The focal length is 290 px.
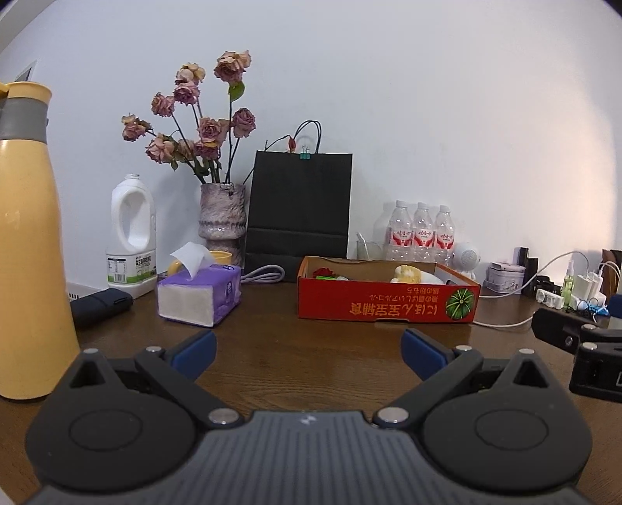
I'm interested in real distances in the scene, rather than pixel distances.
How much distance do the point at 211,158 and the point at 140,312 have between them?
0.415m

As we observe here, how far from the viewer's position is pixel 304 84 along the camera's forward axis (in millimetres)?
762

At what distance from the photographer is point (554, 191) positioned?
0.715m

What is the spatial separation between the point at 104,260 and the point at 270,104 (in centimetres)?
84.5

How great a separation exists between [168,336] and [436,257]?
0.679 meters

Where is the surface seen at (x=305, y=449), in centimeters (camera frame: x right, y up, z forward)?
(-0.1, -3.7, 4.9)

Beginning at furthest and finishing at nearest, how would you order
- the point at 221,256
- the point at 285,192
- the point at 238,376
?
the point at 285,192 → the point at 221,256 → the point at 238,376

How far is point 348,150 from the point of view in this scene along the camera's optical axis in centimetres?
78.3

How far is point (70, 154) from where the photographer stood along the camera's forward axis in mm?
886

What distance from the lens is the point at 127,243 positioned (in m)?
0.474

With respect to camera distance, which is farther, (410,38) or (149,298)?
(410,38)

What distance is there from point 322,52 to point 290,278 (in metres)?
0.699

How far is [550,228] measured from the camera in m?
0.736

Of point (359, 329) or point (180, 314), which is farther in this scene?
point (359, 329)

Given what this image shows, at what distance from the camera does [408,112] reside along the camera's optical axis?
0.743 m

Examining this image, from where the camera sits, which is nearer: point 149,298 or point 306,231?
point 149,298

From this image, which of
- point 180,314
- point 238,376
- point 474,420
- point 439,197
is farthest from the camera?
point 439,197

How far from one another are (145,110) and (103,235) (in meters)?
0.500

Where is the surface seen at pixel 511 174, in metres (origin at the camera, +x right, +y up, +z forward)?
(0.640, 0.272, 0.731)

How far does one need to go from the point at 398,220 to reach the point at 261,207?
37.1 cm

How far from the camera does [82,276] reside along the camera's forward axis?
96.7 cm

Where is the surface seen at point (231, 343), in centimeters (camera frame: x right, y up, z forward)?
(-10.6, -11.4, 37.5)

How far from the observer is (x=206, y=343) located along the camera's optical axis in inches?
4.85
